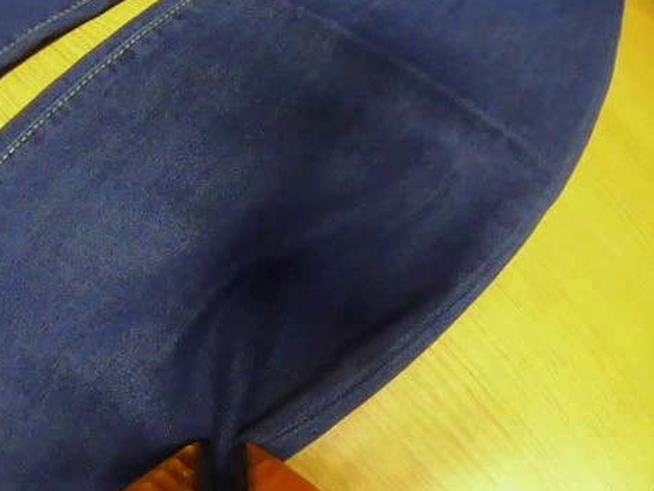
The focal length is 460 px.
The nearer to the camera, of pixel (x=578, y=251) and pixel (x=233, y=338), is pixel (x=233, y=338).
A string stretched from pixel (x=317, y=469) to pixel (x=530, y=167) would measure 6 in.
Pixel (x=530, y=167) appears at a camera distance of 7 in.
